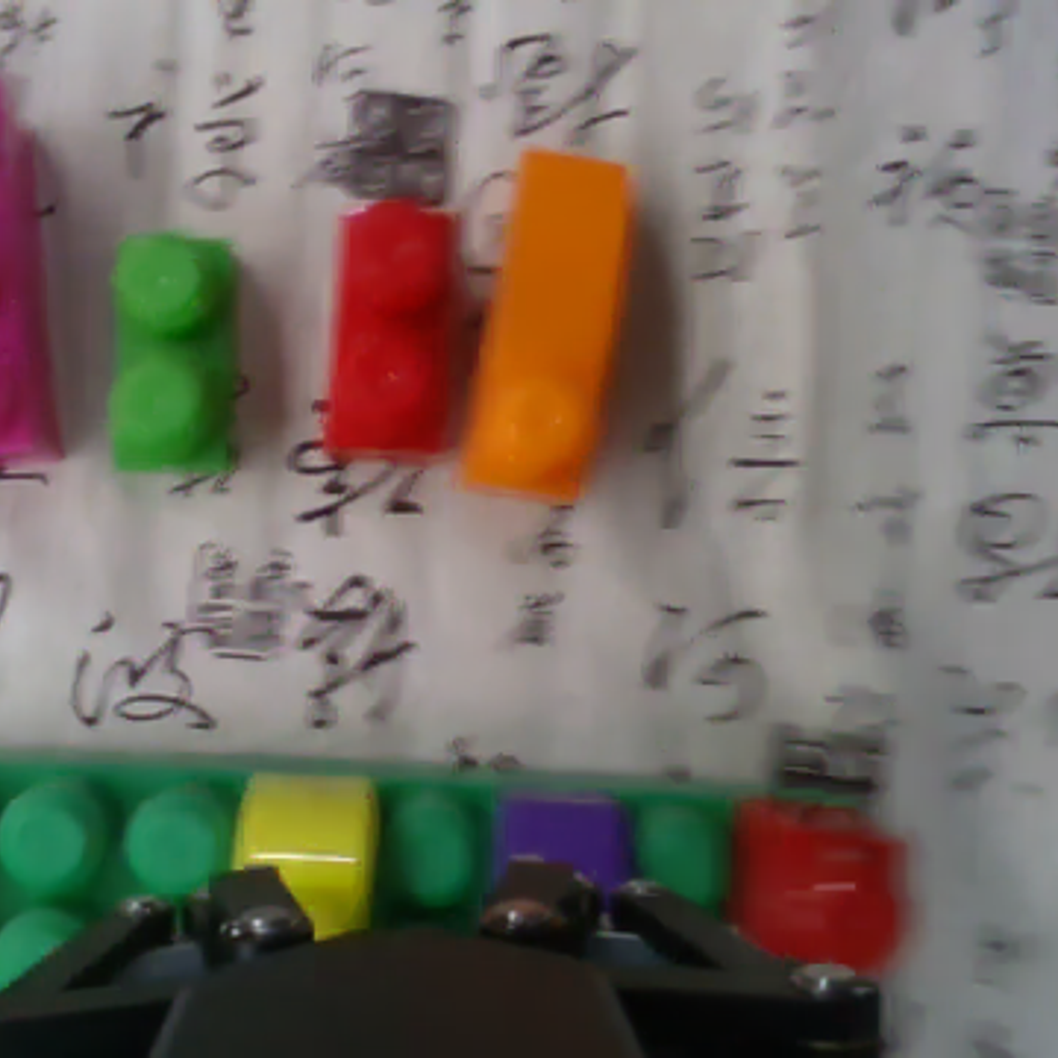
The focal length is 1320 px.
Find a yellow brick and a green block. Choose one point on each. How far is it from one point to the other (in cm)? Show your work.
Yellow brick: pixel (307, 812), depth ≈ 32.5 cm
Green block: pixel (177, 268), depth ≈ 33.6 cm
Gap across the image ≈ 13.9 cm
Depth gap = 33.6 − 32.5 = 1.1 cm
Straight-line distance = √(gap across the image² + depth gap²) = √(13.9² + 1.1²) = 13.9 cm
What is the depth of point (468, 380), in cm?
37.5
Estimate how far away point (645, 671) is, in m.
0.377
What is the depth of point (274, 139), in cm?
37.7
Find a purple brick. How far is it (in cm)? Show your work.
Pixel: (568, 827)
Opposite edges: (498, 843), (630, 843)
Size in pixels = 630 − 498 = 132 px
Real size ≈ 3.3 cm
Distance = focal length × real size / size in pixels = 1320 × 3.3 / 132 = 33.0 cm
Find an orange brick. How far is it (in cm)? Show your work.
Pixel: (536, 421)
Opposite edges: (489, 315), (617, 339)
Size in pixels = √((617 − 489)² + (339 − 315)²) = 130 px
Real size ≈ 3.4 cm
Distance = focal length × real size / size in pixels = 1320 × 3.4 / 130 = 34.5 cm
